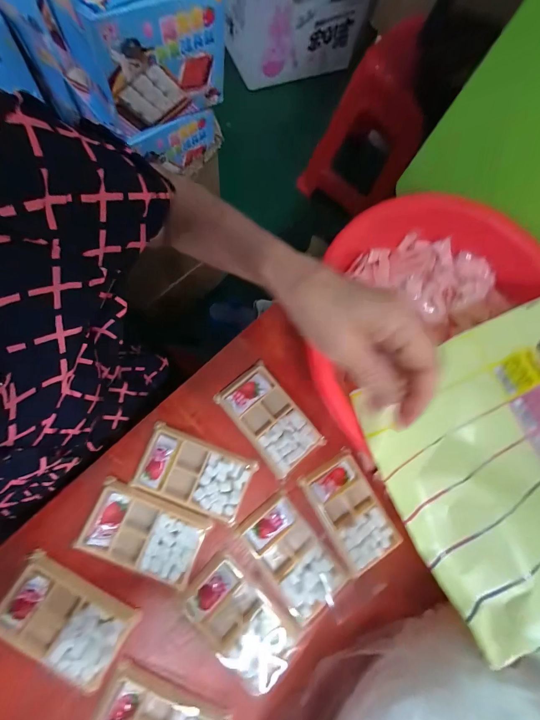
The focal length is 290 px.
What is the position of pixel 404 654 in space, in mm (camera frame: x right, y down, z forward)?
(146, 319, 311)

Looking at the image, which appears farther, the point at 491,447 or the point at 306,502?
the point at 306,502

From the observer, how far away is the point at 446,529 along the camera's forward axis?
0.255 metres

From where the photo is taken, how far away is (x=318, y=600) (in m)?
0.340

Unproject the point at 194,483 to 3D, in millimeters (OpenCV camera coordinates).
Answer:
(-91, 150, 347)

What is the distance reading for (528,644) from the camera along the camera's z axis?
0.729ft

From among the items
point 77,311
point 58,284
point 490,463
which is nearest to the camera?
point 58,284

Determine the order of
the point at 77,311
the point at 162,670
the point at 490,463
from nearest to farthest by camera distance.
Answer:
the point at 77,311 < the point at 490,463 < the point at 162,670

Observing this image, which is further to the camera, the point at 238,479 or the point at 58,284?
the point at 238,479

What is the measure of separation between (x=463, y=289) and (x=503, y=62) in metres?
0.263

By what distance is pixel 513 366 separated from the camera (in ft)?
1.008

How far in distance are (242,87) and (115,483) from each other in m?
1.615

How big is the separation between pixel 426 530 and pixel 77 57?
700 millimetres

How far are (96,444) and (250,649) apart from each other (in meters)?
0.298

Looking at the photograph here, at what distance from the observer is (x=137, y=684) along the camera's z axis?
1.006ft

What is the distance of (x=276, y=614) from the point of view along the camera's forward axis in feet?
1.089

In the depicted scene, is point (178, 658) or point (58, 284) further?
point (178, 658)

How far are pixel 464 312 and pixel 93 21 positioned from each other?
1.700 feet

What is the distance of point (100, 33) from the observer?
303mm

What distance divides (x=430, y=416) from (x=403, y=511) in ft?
0.311

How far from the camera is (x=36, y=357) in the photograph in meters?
0.220

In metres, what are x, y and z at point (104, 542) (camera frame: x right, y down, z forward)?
(-0.189, 0.208, 0.325)

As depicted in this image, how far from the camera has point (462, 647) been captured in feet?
0.986
